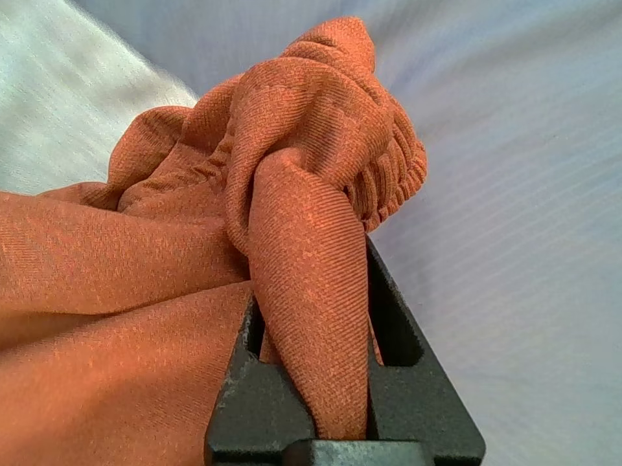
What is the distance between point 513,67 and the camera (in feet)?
0.79

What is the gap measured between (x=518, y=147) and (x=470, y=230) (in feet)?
0.18

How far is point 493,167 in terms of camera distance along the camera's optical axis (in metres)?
0.24

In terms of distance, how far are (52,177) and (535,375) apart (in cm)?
28.2

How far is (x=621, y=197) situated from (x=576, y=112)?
54 mm

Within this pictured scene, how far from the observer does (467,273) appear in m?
0.24

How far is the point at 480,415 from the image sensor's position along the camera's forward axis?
23.6 cm

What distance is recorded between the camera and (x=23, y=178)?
20.5cm

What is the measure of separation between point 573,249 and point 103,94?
272 mm

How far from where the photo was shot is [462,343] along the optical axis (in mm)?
237

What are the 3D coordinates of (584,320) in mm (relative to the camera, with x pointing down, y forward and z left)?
(48, 242, -151)

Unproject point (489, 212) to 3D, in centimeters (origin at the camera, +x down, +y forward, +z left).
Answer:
(-1.1, 23.9, -9.8)

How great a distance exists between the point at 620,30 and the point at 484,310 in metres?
0.17

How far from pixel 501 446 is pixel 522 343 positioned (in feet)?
0.19

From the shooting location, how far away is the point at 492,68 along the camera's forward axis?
0.24m

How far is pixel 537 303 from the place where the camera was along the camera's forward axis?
0.788 ft

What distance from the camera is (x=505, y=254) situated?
0.24 m

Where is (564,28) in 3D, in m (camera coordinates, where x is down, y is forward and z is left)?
(-0.114, 0.242, -0.140)
